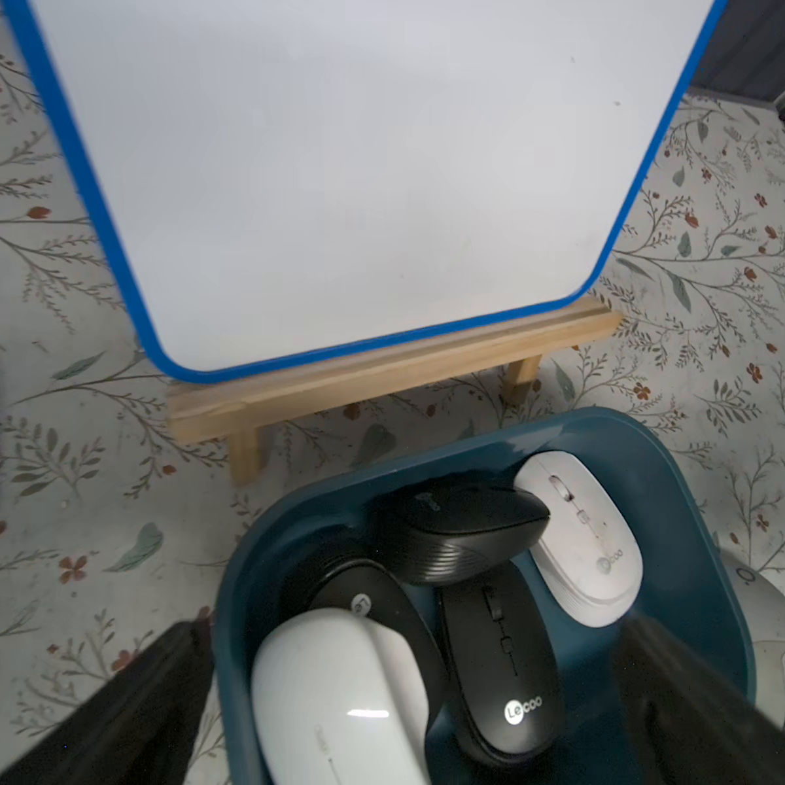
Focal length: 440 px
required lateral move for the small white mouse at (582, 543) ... Right.
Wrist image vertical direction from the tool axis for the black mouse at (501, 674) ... Down.
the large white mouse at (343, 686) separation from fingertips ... 103 millimetres.
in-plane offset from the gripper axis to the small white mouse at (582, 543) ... Right 101 millimetres / down 100 millimetres.
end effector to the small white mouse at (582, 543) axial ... 128 millimetres.
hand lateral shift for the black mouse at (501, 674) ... Right 47 millimetres.
